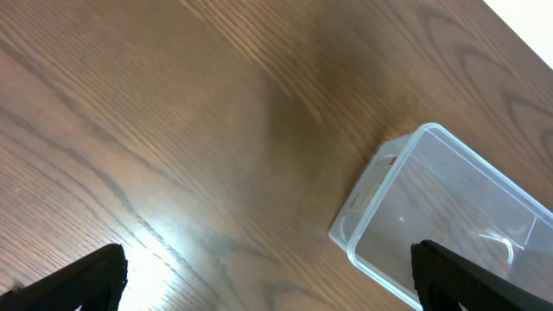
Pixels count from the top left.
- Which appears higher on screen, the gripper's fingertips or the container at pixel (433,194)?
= the container at pixel (433,194)
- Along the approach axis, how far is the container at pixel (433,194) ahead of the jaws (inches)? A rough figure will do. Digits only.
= 11
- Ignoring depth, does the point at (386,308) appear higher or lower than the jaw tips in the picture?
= lower
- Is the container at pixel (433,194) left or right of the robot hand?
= right
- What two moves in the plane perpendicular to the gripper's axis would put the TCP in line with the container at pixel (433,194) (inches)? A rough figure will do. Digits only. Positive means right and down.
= 9, 7
